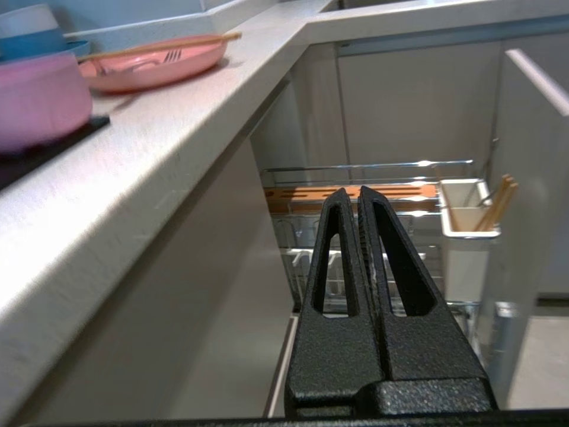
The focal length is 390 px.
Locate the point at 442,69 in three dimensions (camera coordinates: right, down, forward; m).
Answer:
(0.315, -0.289, 0.746)

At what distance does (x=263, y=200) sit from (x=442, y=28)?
47.7 cm

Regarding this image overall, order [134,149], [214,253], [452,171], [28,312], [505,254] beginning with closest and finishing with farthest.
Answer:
[28,312], [134,149], [214,253], [505,254], [452,171]

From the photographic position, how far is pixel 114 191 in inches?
9.71

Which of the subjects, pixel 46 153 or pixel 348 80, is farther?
pixel 348 80

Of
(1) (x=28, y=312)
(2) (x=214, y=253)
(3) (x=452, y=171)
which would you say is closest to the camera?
(1) (x=28, y=312)

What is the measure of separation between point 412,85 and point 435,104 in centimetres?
6.5

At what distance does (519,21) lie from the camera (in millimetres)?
662

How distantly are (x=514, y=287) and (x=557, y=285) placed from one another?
1.682 ft

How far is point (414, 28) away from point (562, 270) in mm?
736

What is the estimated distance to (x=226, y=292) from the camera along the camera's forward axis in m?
0.44

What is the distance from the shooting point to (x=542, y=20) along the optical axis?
652mm

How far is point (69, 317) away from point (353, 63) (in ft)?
2.38

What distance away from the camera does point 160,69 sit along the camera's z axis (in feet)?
1.49

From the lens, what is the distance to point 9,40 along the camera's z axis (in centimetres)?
72.1

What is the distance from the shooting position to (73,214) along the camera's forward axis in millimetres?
232

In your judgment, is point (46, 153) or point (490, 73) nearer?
point (46, 153)

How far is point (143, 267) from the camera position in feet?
1.00

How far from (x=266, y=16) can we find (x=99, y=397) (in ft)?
2.74

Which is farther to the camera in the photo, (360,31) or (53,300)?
(360,31)

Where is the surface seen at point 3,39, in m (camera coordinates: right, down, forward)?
(-0.490, -0.305, 0.720)

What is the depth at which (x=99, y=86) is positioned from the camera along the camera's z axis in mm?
470

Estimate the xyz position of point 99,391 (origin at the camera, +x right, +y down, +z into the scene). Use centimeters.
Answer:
(-12.1, 11.6, 25.8)
